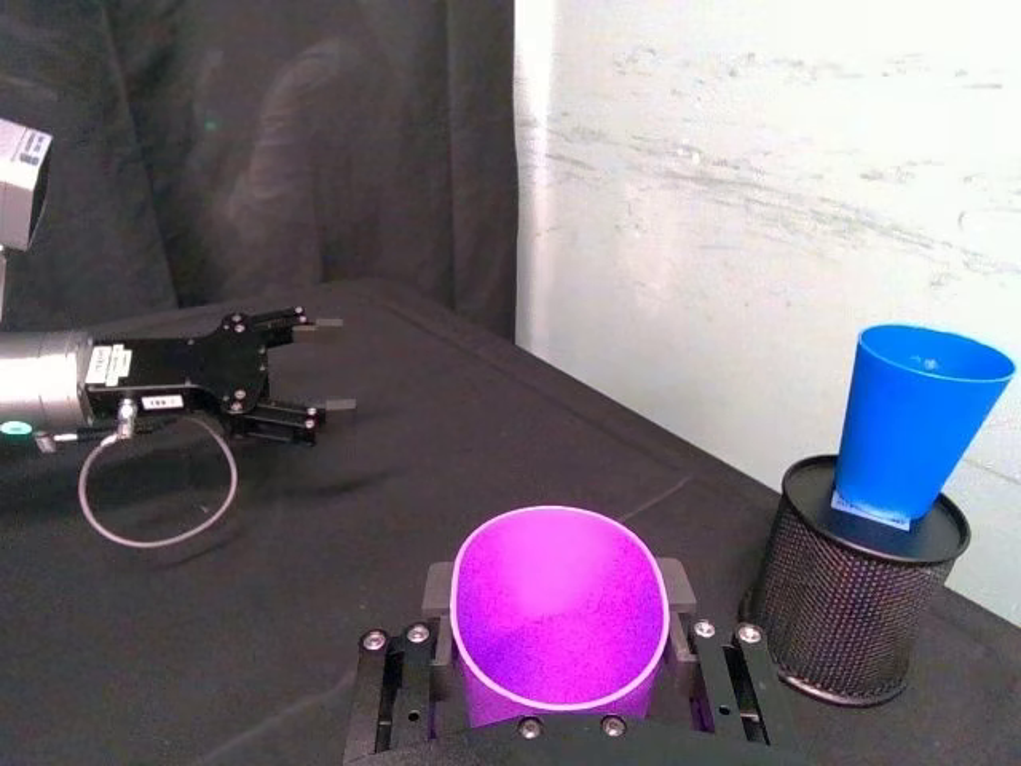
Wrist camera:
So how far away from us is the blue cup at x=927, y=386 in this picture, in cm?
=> Around 26.3 centimetres.
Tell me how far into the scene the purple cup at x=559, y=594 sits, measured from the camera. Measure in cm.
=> Close to 17.2 centimetres.
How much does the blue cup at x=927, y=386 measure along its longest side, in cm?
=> I'd guess 9.5 centimetres.
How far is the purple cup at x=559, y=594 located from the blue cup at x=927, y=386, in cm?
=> About 19.5 centimetres, straight-line.
